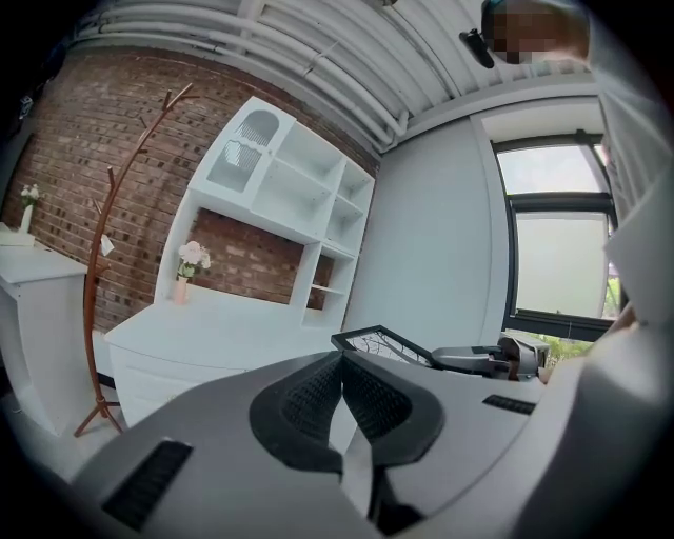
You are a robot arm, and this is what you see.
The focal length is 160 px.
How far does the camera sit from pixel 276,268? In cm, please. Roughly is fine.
About 109 cm.
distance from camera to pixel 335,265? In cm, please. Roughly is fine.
124 cm or so.
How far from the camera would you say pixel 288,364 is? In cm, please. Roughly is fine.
Looks like 9 cm.
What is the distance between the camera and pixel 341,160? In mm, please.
1010 mm or so.
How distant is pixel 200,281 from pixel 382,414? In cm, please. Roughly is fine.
Roughly 113 cm in a straight line.
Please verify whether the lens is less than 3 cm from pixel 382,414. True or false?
false
